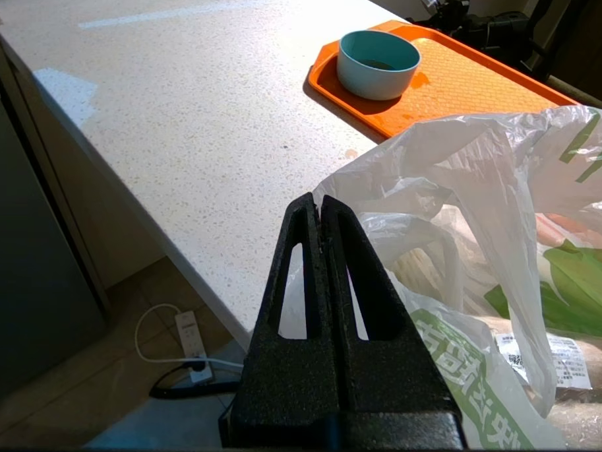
Depth comparison of point <301, 181> and point <252, 288>: the farther is point <301, 181>.
The camera is separated from point <246, 327> by twenty-nine centimetres.
Point <261, 268> lies at roughly thirty-two centimetres from the camera.
